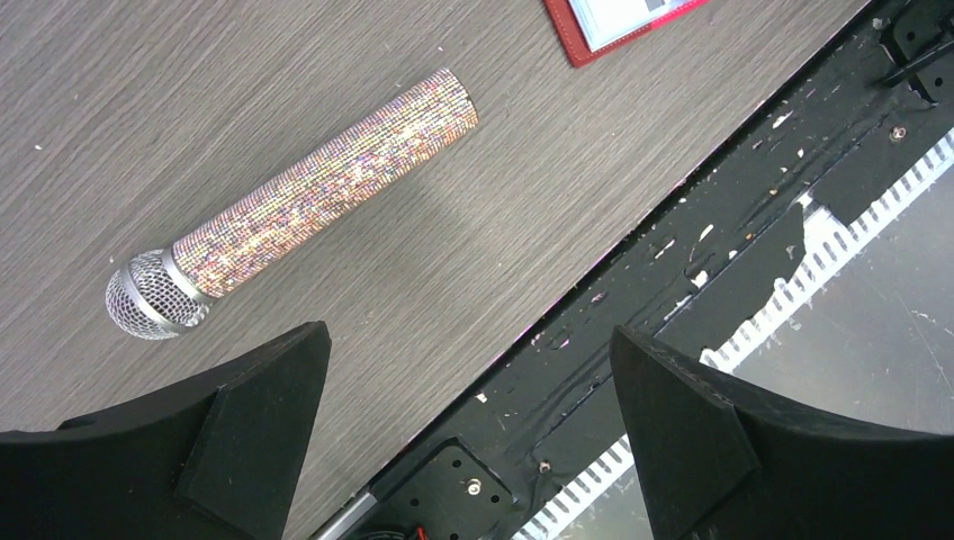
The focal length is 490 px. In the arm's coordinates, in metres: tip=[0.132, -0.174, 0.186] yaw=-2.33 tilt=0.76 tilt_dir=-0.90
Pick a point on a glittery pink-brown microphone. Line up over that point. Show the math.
Glittery pink-brown microphone: pixel (163, 289)
Going straight down, the gripper lands at: (433, 268)
Error right in the picture ≈ -0.145 m
Error up in the picture ≈ -0.004 m
Picture right, in the arm's axes = (cos(yaw), sin(yaw)) = (cos(-2.33), sin(-2.33)) = (-0.688, -0.725)
Picture up, in the arm's axes = (-sin(yaw), cos(yaw)) = (0.725, -0.688)
Move = error right × picture right + error up × picture up = -0.145 × (-0.688, -0.725) + (-0.004) × (0.725, -0.688) = (0.097, 0.108) m
Goal = tip + move = (0.132, -0.174) + (0.097, 0.108) = (0.229, -0.066) m
Length of the move = √(0.097² + 0.108²) = 0.145 m
Lined up already (within 0.02 m)? 0.145 ≥ 0.02, so no
